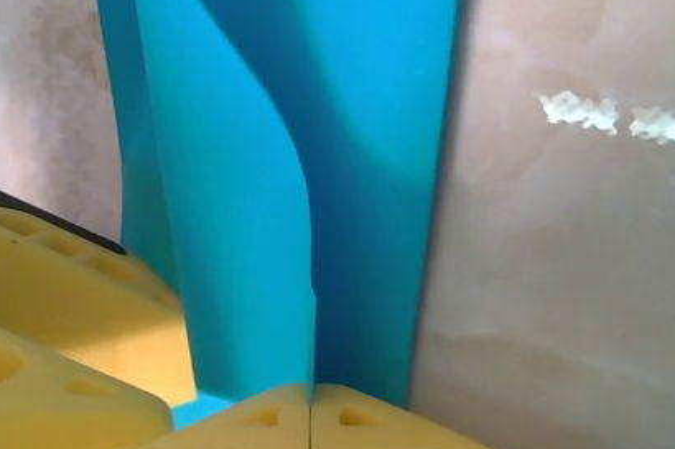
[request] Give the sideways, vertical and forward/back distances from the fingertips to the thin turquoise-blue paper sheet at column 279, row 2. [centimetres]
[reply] Left 0.5 cm, then up 5.2 cm, then forward 3.5 cm
